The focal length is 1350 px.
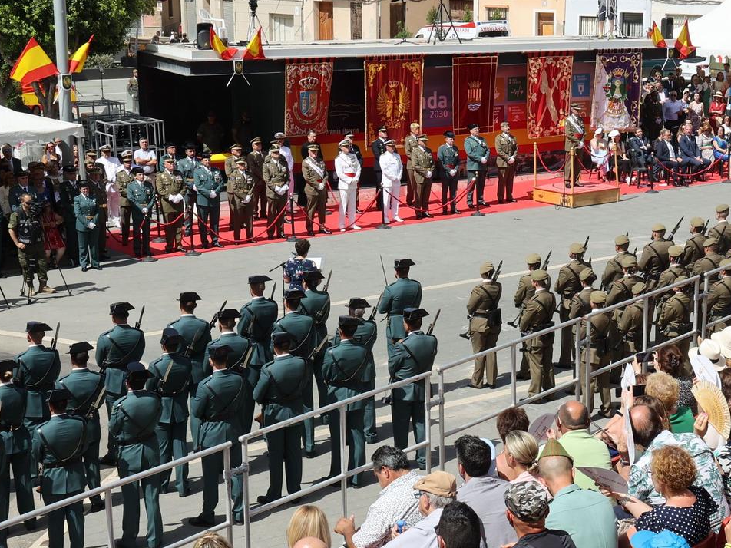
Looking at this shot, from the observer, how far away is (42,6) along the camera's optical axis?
38.9 m

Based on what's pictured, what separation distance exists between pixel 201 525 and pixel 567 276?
5.32 metres

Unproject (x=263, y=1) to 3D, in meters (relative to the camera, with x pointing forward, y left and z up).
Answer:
(66.69, 4.84, 13.13)

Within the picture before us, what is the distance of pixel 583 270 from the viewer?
14534 mm

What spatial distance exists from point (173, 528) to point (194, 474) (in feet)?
3.46

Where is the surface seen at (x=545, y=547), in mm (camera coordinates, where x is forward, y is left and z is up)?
(6095, -824, -1258)

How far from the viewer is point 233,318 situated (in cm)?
1229

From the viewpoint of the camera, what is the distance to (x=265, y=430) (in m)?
8.83

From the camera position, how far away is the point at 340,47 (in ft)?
83.4

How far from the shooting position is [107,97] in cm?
5086

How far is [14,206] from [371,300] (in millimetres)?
5065

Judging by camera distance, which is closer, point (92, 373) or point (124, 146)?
point (92, 373)

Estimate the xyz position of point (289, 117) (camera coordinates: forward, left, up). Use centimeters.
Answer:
(2375, 129, 271)

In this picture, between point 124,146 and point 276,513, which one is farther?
point 124,146

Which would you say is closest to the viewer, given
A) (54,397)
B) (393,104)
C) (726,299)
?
(54,397)

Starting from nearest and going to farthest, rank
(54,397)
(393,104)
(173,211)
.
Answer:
(54,397) < (173,211) < (393,104)

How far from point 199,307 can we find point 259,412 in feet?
13.2

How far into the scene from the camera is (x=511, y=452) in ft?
23.7

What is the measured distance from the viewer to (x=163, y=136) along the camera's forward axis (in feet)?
83.6

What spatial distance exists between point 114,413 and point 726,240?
7552 mm

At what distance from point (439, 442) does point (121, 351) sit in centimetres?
359

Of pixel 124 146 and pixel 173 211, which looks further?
pixel 124 146

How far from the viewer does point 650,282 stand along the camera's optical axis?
14.0m
